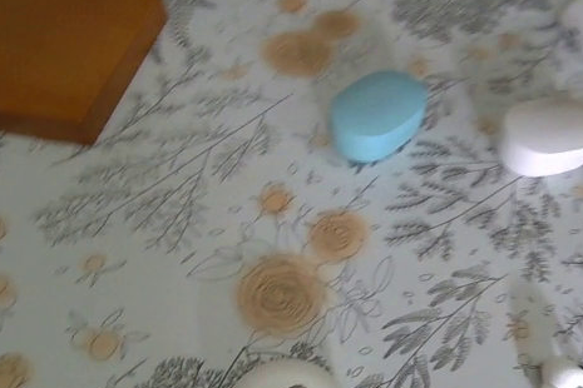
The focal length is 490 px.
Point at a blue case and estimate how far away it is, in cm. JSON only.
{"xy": [378, 113], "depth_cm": 25.6}
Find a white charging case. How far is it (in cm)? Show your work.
Position in the image: (553, 135)
Endpoints: (544, 99), (559, 173)
Size in the image = sqrt((559 - 544)**2 + (173 - 99)**2) = 76 px
Real size ~ 4.3 cm
Depth = focal length * real size / size in the image = 490 * 4.3 / 76 = 27.7 cm
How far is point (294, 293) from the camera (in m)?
0.227
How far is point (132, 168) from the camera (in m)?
0.258
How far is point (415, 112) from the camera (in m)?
0.261
